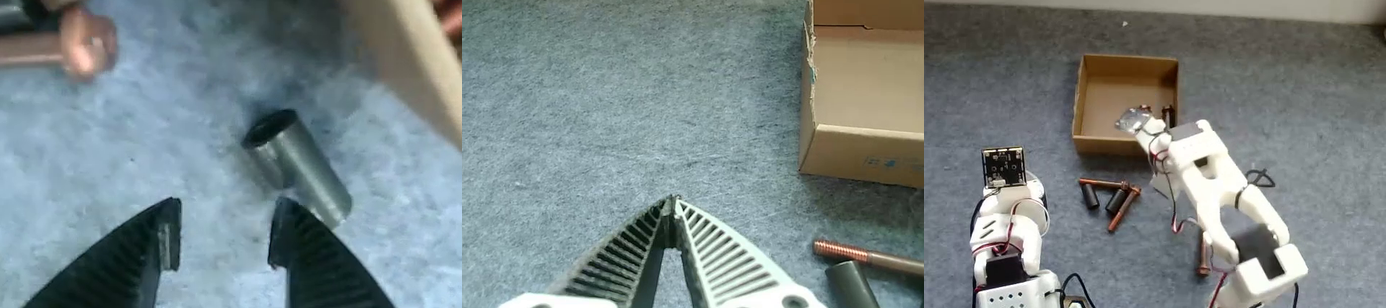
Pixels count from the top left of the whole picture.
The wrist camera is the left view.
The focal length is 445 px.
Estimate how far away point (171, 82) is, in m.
0.13
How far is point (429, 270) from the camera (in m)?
0.15
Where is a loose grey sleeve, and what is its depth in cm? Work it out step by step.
Position in the image: (298, 168)
Opposite edges: (262, 118), (334, 227)
Span in pixels = √((334 - 262)² + (227 - 118)²) = 131 px
True span ≈ 3.8 cm
Distance from the camera = focal length · true span / span in pixels = 445 · 3.8 / 131 = 12.9 cm
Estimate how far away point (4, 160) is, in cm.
13.8
